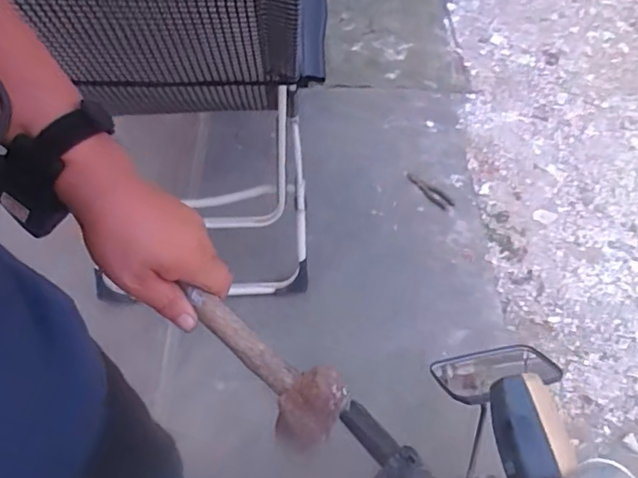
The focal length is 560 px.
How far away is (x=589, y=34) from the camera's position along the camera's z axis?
201.4 cm

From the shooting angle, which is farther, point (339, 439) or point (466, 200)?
point (466, 200)

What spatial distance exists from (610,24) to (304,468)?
1898mm

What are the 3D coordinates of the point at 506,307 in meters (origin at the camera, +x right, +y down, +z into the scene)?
(0.466, 0.169, 1.394)

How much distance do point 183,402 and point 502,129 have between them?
1.244 m

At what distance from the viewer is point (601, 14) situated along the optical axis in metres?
2.079

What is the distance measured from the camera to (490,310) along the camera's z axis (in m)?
1.384

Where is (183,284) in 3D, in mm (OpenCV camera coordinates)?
(-105, 35, 432)

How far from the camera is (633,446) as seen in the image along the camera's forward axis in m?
1.204

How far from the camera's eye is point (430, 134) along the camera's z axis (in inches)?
68.50

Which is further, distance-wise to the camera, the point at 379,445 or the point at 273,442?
the point at 273,442

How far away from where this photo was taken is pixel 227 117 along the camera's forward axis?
172.7 centimetres

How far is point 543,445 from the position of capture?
1.431 ft

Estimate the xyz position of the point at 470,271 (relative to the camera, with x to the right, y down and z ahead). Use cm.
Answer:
(39.2, 8.5, 145.4)

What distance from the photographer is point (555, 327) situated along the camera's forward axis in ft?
4.471

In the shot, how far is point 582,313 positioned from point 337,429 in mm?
690

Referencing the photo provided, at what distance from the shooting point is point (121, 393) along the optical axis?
0.682m

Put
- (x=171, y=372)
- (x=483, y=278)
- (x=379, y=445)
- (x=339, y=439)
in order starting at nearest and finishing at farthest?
(x=379, y=445), (x=339, y=439), (x=171, y=372), (x=483, y=278)

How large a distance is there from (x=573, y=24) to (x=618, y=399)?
142.4 cm

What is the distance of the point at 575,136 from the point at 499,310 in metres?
0.700

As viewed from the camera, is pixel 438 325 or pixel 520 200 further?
pixel 520 200

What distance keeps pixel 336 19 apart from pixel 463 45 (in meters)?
0.480

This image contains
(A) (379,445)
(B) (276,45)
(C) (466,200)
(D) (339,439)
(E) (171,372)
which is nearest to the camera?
(A) (379,445)
